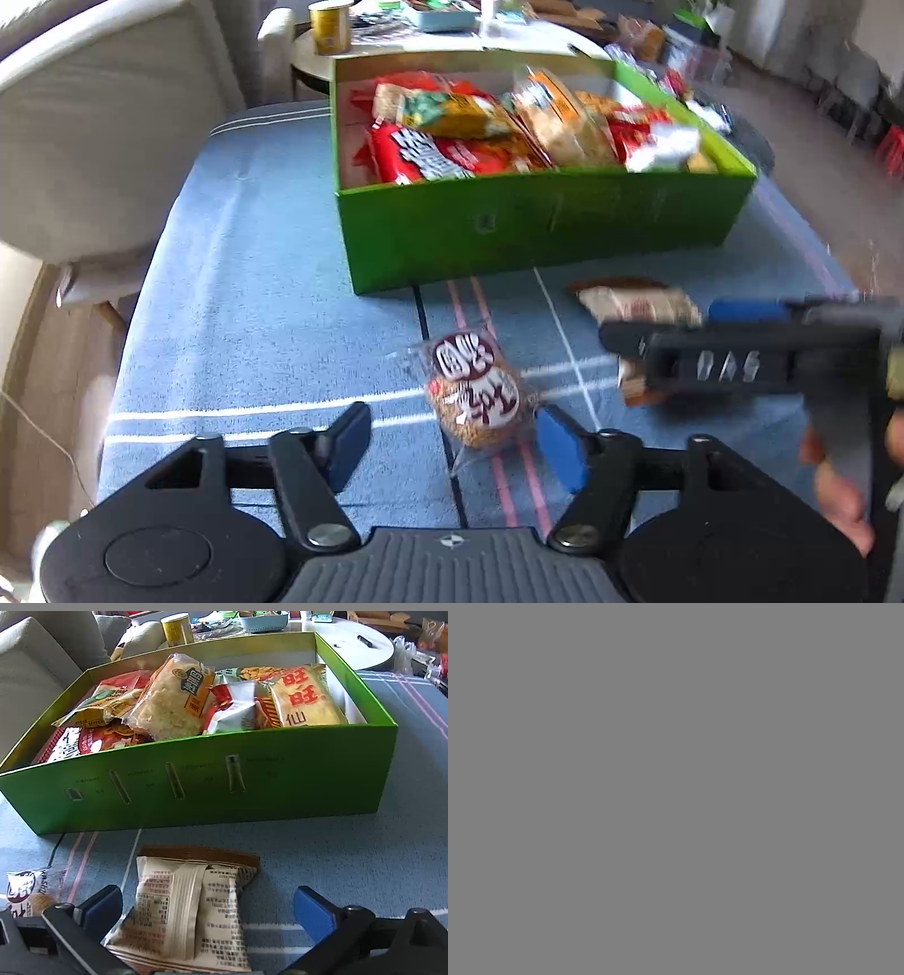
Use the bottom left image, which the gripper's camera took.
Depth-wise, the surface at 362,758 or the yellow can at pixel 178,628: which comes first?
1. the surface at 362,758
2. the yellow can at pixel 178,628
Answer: 1
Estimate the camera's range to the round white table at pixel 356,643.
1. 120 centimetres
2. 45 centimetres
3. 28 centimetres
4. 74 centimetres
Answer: 4
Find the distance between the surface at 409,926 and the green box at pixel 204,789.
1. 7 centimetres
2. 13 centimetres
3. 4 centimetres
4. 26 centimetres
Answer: 2
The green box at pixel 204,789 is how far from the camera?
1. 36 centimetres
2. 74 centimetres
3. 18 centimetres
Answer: 3
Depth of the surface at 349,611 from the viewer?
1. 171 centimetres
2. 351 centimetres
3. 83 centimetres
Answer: 1
